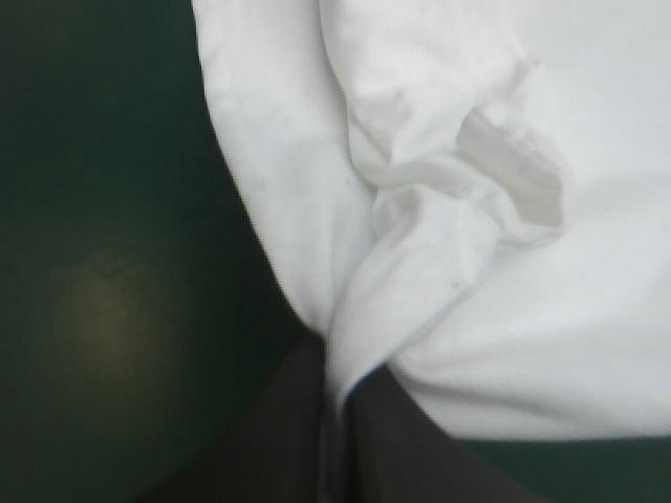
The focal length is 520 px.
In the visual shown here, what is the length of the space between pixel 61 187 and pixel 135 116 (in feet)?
0.13

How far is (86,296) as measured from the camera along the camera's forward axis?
0.666ft

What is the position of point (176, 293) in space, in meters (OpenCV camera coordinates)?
(-0.060, 0.027, 0.204)

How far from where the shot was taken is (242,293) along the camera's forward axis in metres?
0.20

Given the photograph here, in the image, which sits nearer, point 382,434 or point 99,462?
point 382,434

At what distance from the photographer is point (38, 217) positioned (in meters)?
0.20

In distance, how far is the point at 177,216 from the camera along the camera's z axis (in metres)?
0.20

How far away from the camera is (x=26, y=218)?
202 millimetres

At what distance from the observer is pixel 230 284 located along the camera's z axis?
20.2cm

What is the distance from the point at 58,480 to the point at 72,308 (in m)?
0.06

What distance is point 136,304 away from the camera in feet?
0.67

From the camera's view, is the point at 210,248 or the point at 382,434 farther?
the point at 210,248

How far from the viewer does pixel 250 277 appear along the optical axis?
0.20 meters

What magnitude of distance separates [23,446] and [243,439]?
0.563 feet

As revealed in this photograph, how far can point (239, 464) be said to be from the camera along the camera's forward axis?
0.07 metres

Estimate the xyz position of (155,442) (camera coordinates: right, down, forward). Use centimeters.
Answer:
(-6.7, 8.3, 19.9)

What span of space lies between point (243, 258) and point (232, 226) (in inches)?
0.52

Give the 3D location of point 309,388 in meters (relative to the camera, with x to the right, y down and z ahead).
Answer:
(-0.004, 0.028, 0.088)

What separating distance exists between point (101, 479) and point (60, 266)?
8.2 centimetres

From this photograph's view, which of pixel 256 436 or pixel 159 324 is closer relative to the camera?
pixel 256 436
